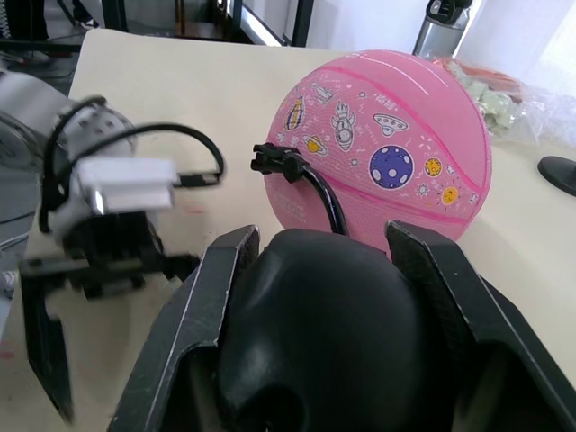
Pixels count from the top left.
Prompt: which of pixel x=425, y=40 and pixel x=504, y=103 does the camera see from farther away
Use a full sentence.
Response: Of pixel x=425, y=40 and pixel x=504, y=103, the camera is farther from pixel x=425, y=40.

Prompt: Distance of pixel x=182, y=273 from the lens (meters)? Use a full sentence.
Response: Relative to the camera, pixel x=182, y=273 sits at a depth of 0.226 meters.

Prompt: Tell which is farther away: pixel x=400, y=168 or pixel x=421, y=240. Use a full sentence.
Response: Between pixel x=400, y=168 and pixel x=421, y=240, the one lying at greater depth is pixel x=400, y=168.

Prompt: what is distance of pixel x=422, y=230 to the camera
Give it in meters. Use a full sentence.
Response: Seen from the camera, pixel x=422, y=230 lies at a depth of 0.083 meters.

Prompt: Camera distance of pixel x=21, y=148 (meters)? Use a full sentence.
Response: From where the picture was taken, pixel x=21, y=148 is about 0.237 meters away.

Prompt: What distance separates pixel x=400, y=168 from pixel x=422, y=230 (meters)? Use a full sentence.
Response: Pixel x=400, y=168 and pixel x=422, y=230 sit about 0.131 meters from each other.

